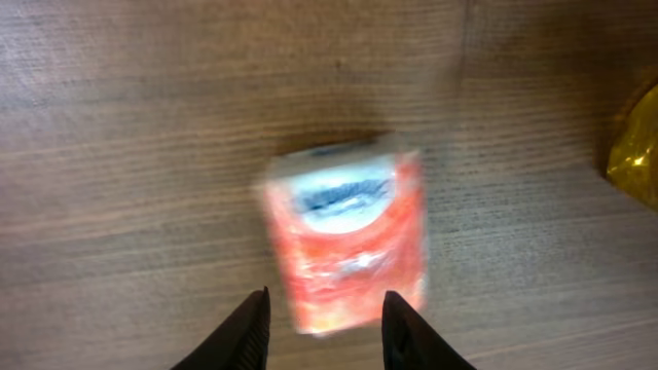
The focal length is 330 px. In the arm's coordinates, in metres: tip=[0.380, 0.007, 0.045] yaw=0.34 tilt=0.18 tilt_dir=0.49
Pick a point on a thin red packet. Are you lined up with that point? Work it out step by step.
Thin red packet: pixel (343, 188)
Going straight down, the gripper lands at: (309, 244)
Error right in the picture ≈ 0.012 m
Error up in the picture ≈ 0.021 m
Picture right, in the arm's axes = (cos(yaw), sin(yaw)) = (cos(0.34), sin(0.34)) = (0.943, 0.333)
Picture up, in the arm's axes = (-sin(yaw), cos(yaw)) = (-0.333, 0.943)
Move = error right · picture right + error up · picture up = 0.012 · (0.943, 0.333) + 0.021 · (-0.333, 0.943) = (0.004, 0.024) m
New position = tip + move = (0.380, 0.007) + (0.004, 0.024) = (0.384, 0.031) m
Distance to move = √(0.004² + 0.024²) = 0.024 m
Lined up (within 0.02 m)? 0.024 ≥ 0.02, so no
